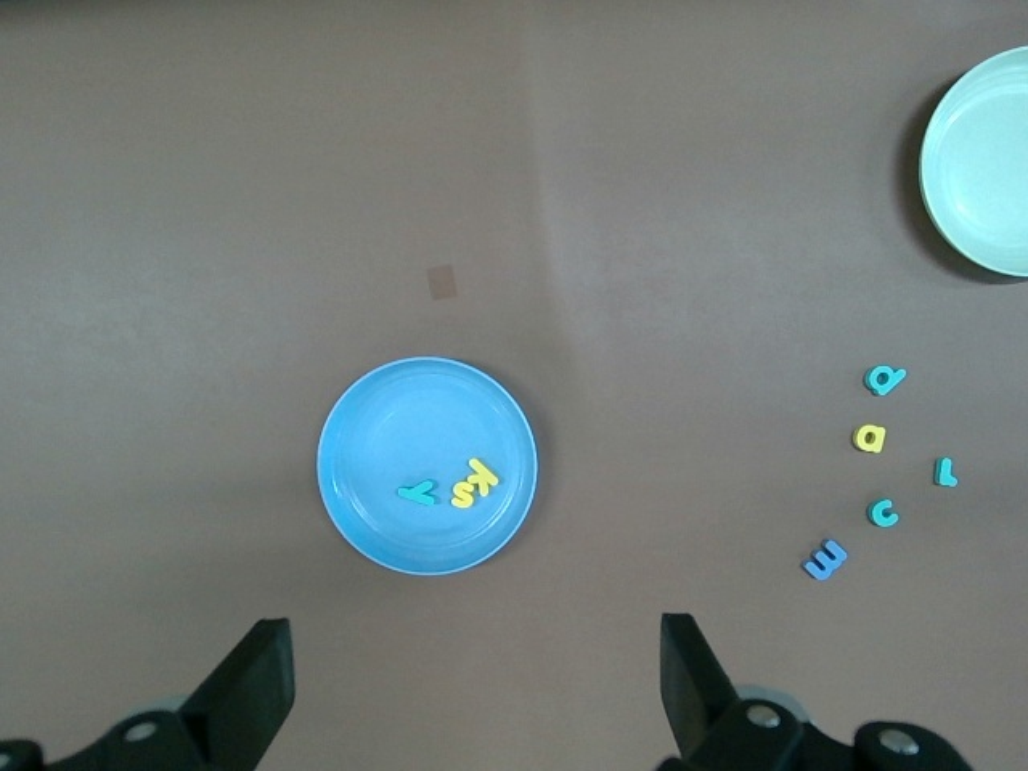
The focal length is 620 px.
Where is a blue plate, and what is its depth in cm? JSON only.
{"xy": [412, 429], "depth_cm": 57.5}
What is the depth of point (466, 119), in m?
0.561
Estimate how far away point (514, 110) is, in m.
0.560
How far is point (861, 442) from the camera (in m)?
0.573
